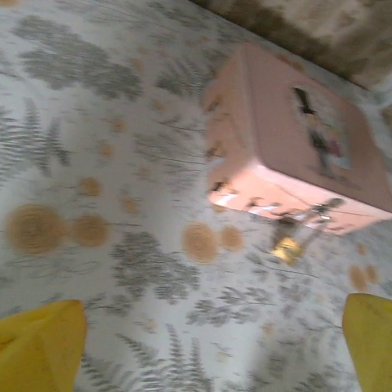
Prompt: The distance from the gripper fingertips to the padlock at pixel column 287, row 245 is what?
Response: Around 279 mm, I'd say.

